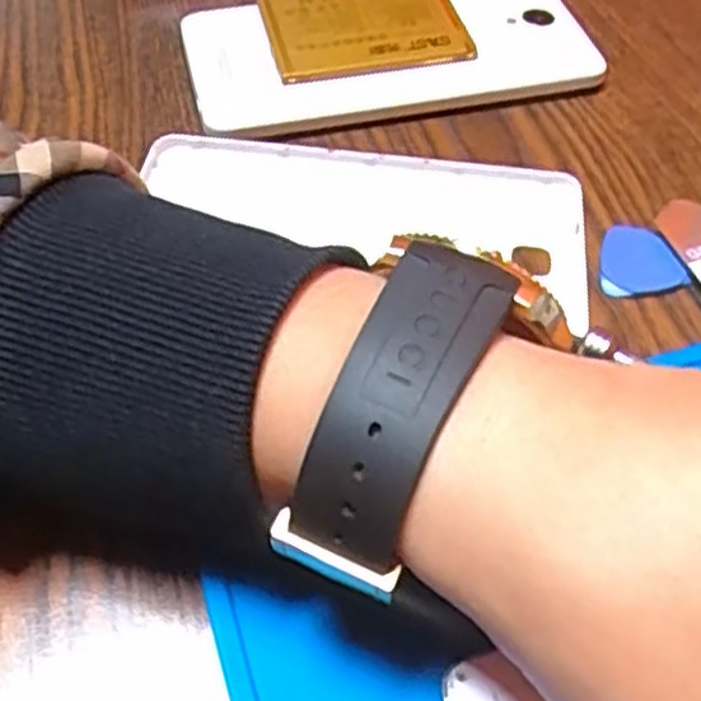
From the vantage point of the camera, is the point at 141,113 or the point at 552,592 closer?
the point at 552,592

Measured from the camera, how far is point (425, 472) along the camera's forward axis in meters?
0.150

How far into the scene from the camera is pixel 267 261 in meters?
0.192

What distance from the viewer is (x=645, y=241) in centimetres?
28.0

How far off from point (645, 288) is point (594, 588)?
15.3 cm

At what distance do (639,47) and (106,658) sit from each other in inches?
11.54

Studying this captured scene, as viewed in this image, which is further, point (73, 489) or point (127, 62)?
point (127, 62)

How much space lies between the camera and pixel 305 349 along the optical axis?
159mm

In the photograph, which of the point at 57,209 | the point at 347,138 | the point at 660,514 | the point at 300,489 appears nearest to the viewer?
the point at 660,514

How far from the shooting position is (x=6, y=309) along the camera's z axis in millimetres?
176

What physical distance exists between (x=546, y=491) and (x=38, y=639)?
126 millimetres

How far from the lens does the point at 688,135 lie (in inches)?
12.47

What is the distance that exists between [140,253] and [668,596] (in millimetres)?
125

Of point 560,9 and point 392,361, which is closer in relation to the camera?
point 392,361

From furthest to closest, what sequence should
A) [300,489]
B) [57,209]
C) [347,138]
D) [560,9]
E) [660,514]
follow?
[560,9] → [347,138] → [57,209] → [300,489] → [660,514]

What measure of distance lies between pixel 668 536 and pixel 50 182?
0.139 metres

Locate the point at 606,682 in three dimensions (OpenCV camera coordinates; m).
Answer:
(0.040, 0.051, 0.137)

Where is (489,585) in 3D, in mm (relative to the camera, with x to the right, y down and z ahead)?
(23, 39, 147)

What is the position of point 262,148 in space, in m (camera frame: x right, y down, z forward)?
(-0.030, -0.069, 0.298)

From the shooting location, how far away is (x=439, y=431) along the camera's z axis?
150 mm

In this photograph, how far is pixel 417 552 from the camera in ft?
0.509

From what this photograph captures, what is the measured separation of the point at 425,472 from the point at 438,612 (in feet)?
0.211

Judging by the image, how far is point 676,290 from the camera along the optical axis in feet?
0.883
